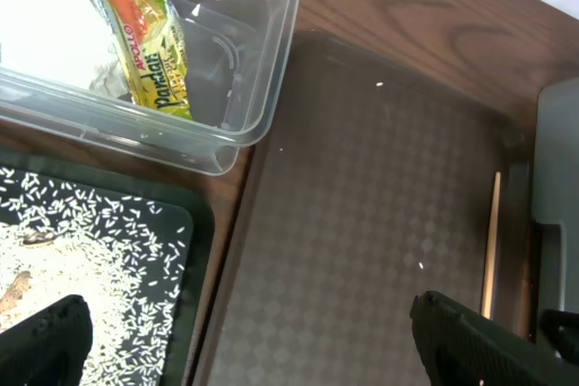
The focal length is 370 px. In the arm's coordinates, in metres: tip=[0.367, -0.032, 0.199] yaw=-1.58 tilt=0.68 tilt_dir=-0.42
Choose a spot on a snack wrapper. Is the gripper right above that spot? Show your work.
Snack wrapper: at (129, 0)
Spot straight below the gripper: (169, 264)
Error right in the picture ≈ -0.041 m
Error up in the picture ≈ 0.184 m
Picture right, in the arm's axes = (cos(yaw), sin(yaw)) = (cos(-1.58), sin(-1.58)) = (-0.009, -1.000)
Picture up, in the arm's axes = (-sin(yaw), cos(yaw)) = (1.000, -0.009)
Move = error right · picture right + error up · picture up = -0.041 · (-0.009, -1.000) + 0.184 · (1.000, -0.009) = (0.184, 0.039) m
Goal = tip + move = (0.367, -0.032) + (0.184, 0.039) = (0.551, 0.007) m
Length of the move = √(0.184² + 0.039²) = 0.188 m
Lined up (within 0.02 m)? 0.188 ≥ 0.02, so no
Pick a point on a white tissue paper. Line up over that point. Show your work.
White tissue paper: at (44, 35)
Spot straight below the gripper: (169, 264)
Error right in the picture ≈ -0.100 m
Error up in the picture ≈ 0.168 m
Picture right, in the arm's axes = (cos(yaw), sin(yaw)) = (cos(-1.58), sin(-1.58)) = (-0.009, -1.000)
Picture up, in the arm's axes = (-sin(yaw), cos(yaw)) = (1.000, -0.009)
Move = error right · picture right + error up · picture up = -0.100 · (-0.009, -1.000) + 0.168 · (1.000, -0.009) = (0.169, 0.098) m
Goal = tip + move = (0.367, -0.032) + (0.169, 0.098) = (0.536, 0.066) m
Length of the move = √(0.169² + 0.098²) = 0.195 m
Lined up before moving (within 0.02 m)? 0.195 ≥ 0.02, so no
